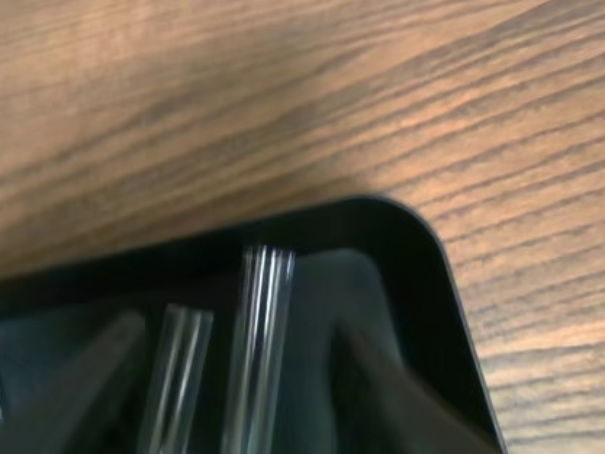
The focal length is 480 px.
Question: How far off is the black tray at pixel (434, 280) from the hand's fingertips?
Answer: 71 mm

